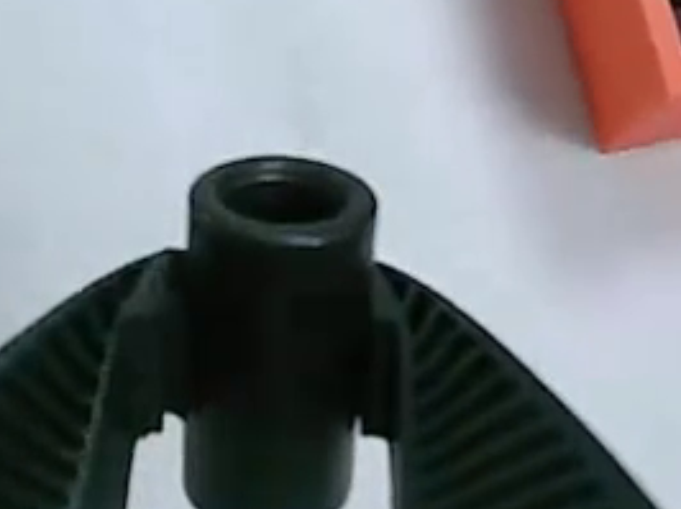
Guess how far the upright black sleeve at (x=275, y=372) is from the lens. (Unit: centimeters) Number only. 13.3
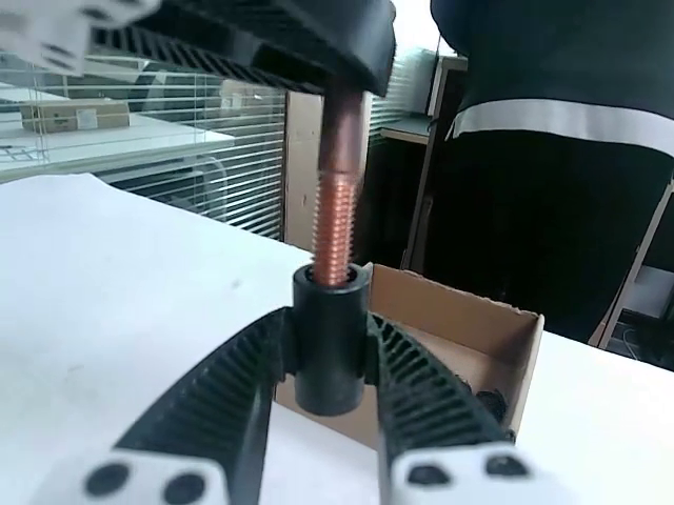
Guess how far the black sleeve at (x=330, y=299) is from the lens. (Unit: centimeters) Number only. 12.8
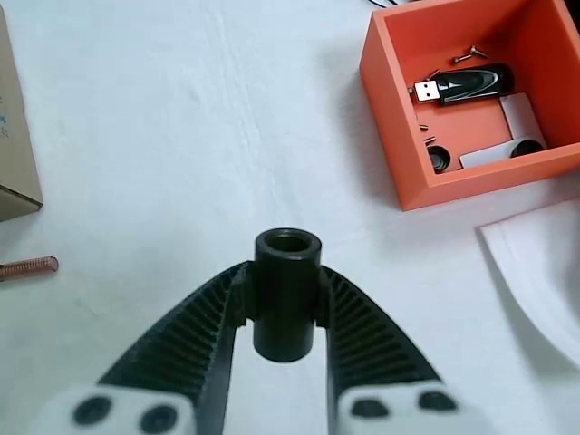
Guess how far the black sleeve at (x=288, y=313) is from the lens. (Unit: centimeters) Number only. 13.2
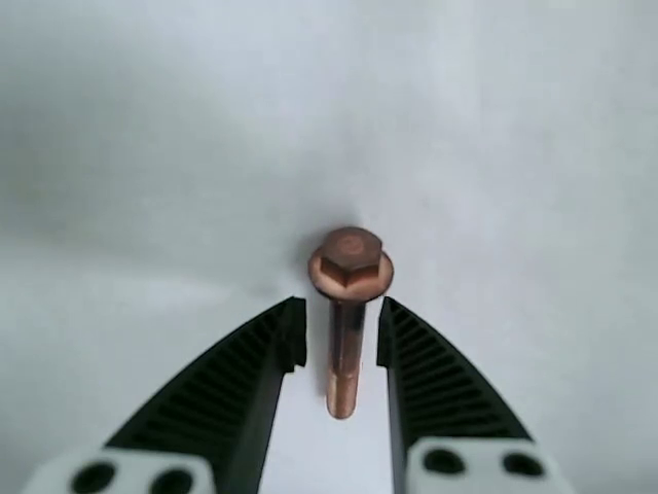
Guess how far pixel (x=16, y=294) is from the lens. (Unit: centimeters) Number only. 15.8
